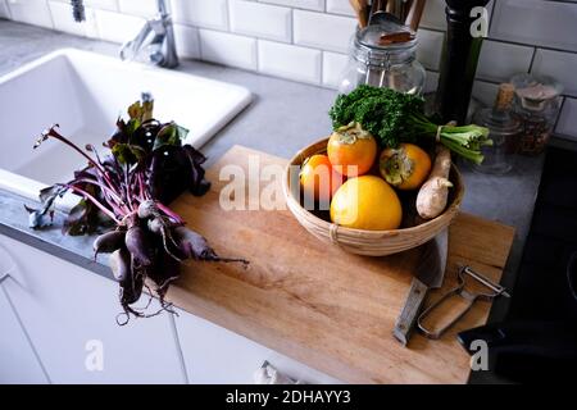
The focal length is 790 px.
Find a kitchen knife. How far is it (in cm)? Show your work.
Position in the image: (423, 283)
Edges: (399, 340), (446, 229)
Size in pixels = √((446 - 399)² + (340 - 229)²) = 121 px
Physical size ≈ 16.4 cm
Depth = focal length · physical size / size in pixels = 790 · 16.4 / 121 = 107.1 cm
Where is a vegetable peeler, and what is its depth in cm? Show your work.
Position in the image: (462, 296)
Edges: (419, 329), (489, 279)
Size in pixels = √((489 - 419)² + (329 - 279)²) = 86 px
Physical size ≈ 11.4 cm
Depth = focal length · physical size / size in pixels = 790 · 11.4 / 86 = 104.7 cm
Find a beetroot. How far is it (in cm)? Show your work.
Position in the image: (135, 204)
Edges: (119, 119), (155, 314)
Size in pixels = √((155 - 119)² + (314 - 119)²) = 198 px
Physical size ≈ 29.1 cm
Depth = focal length · physical size / size in pixels = 790 · 29.1 / 198 = 116.1 cm
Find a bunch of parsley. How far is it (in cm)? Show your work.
Position in the image: (404, 121)
Edges: (335, 101), (490, 144)
Size in pixels = √((490 - 335)² + (144 - 101)²) = 161 px
Physical size ≈ 21.9 cm
Depth = focal length · physical size / size in pixels = 790 · 21.9 / 161 = 107.5 cm
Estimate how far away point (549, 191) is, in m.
1.312
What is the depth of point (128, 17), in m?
1.763
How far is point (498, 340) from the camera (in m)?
0.978
